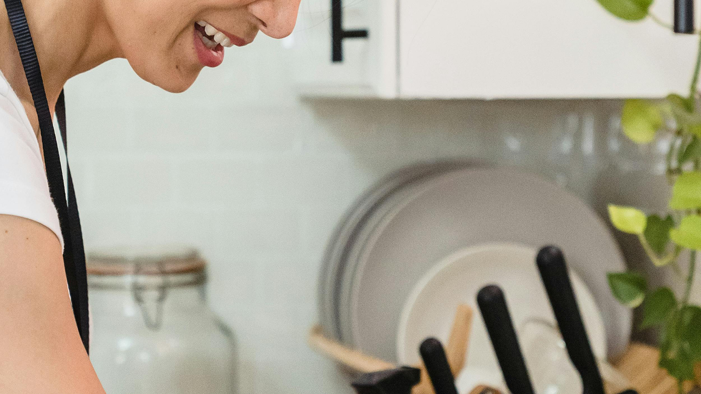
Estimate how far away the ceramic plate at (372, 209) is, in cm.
171.1
